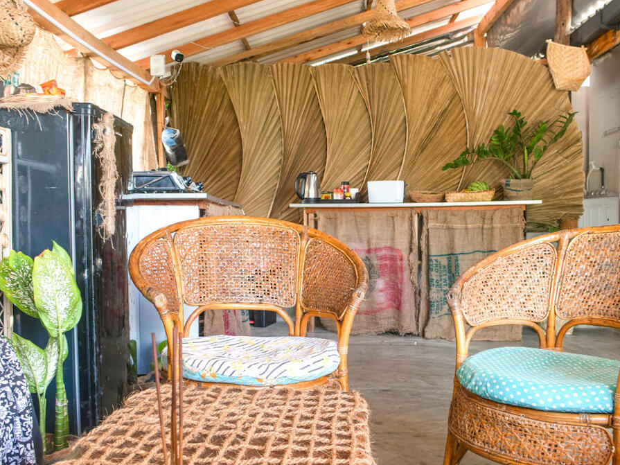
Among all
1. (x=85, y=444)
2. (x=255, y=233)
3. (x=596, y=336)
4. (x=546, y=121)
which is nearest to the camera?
(x=85, y=444)

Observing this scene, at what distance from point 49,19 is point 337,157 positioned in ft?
10.4

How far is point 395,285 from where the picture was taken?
4778mm

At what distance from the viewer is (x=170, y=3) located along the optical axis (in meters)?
5.09

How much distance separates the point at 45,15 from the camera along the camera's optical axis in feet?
12.5

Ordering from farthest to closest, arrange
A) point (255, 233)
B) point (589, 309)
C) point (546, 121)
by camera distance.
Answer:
point (546, 121), point (255, 233), point (589, 309)

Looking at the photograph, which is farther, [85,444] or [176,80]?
[176,80]

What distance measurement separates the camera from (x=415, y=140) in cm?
607

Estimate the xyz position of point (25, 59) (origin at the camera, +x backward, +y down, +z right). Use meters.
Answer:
(-3.76, -1.07, -1.76)

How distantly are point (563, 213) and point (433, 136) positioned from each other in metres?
1.44

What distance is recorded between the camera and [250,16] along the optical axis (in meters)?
6.23

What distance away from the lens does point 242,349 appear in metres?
1.91

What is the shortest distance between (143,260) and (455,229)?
3.11 m

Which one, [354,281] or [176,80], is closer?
[354,281]

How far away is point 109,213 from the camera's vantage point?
266cm

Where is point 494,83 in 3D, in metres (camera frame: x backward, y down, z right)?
(-5.77, -1.41, 1.76)

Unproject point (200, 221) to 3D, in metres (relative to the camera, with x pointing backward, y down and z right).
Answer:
(-2.23, -0.04, -0.40)

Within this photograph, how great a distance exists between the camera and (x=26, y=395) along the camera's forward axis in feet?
5.90

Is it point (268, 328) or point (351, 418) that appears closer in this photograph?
point (351, 418)

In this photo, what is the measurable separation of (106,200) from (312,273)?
1.03 meters

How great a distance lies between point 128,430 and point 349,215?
146 inches

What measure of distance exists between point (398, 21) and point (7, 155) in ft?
14.4

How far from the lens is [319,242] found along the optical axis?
7.30ft
